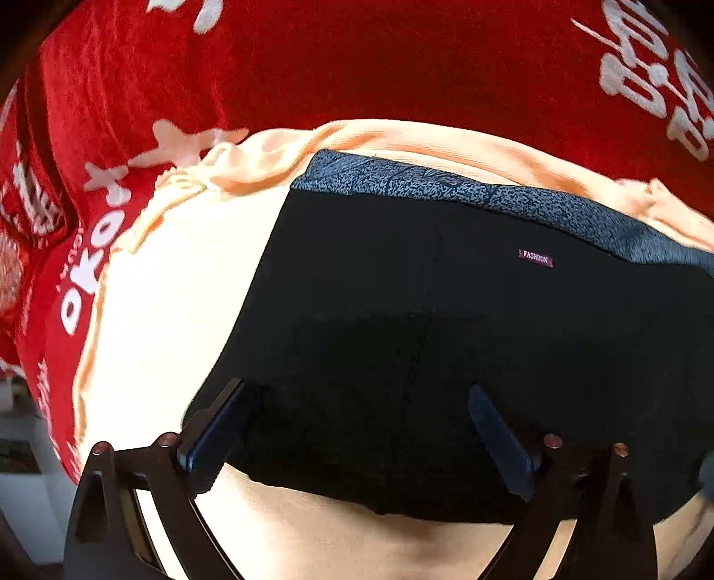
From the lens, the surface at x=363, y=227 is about 0.143 m away.
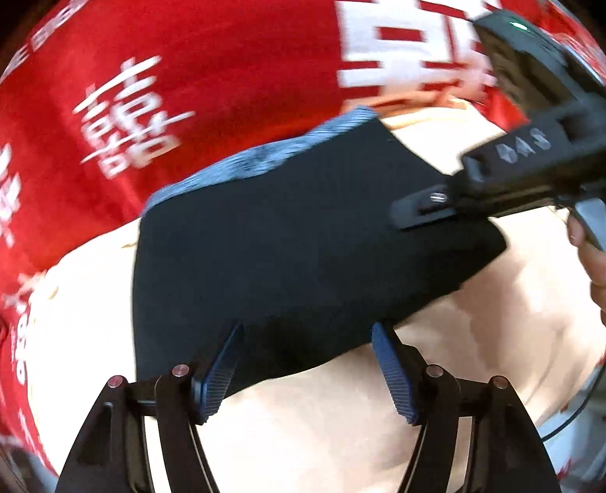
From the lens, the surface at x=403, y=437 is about 0.141 m away.
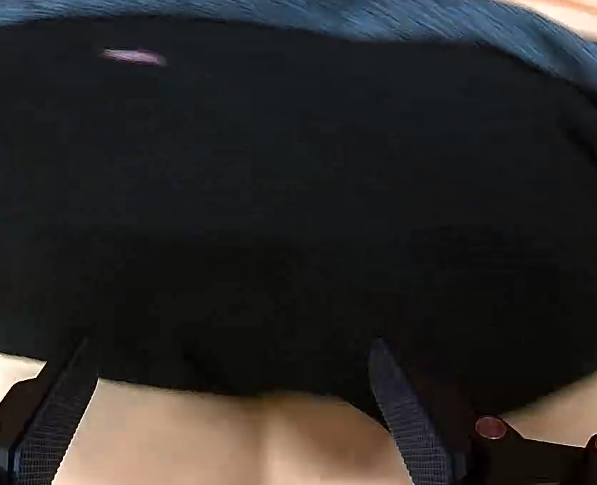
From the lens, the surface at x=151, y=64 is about 0.193 m away.
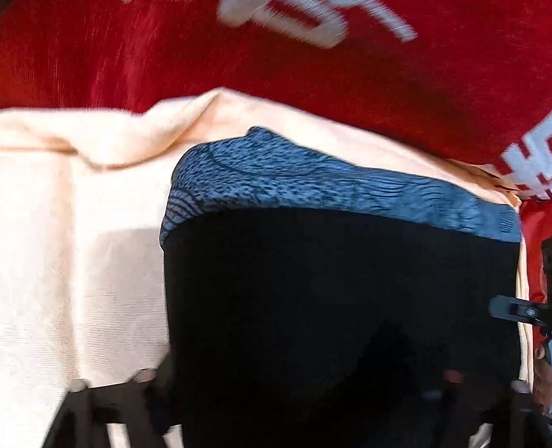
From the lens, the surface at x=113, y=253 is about 0.127 m away.
